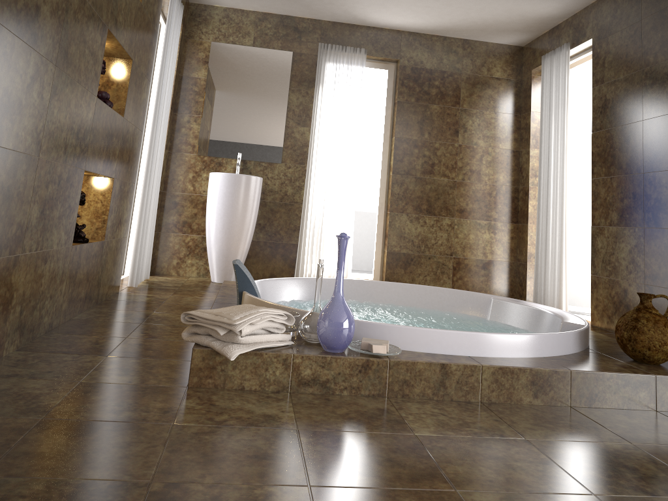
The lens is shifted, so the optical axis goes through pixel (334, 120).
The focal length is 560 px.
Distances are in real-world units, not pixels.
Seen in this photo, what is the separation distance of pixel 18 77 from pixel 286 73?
3534mm

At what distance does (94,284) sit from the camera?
10.2 feet

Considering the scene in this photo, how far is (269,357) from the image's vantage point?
189 centimetres

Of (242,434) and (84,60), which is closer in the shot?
(242,434)

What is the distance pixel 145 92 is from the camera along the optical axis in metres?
3.84

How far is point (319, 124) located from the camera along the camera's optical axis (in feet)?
17.3

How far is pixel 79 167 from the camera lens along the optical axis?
2.62 m

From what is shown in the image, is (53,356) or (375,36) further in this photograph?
(375,36)

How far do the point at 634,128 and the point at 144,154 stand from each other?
3814 mm

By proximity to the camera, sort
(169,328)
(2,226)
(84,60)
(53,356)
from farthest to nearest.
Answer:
(169,328), (84,60), (53,356), (2,226)

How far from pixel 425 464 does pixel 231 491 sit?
50 cm

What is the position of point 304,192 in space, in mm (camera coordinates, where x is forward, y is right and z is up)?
(5143, -265, -656)

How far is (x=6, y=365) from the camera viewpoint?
6.23 feet

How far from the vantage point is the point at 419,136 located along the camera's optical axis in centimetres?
543

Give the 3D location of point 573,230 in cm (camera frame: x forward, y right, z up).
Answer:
(512, 218, -100)

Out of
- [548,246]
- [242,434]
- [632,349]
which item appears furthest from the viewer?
[548,246]

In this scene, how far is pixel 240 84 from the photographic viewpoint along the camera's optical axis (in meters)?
5.26

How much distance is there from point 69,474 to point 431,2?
4.29 metres

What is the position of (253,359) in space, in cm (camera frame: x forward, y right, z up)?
(188, -27, -80)

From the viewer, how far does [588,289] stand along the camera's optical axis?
4970mm

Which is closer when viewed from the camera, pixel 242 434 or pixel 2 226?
pixel 242 434

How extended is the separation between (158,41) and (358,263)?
4.21m

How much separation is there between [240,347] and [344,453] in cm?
56
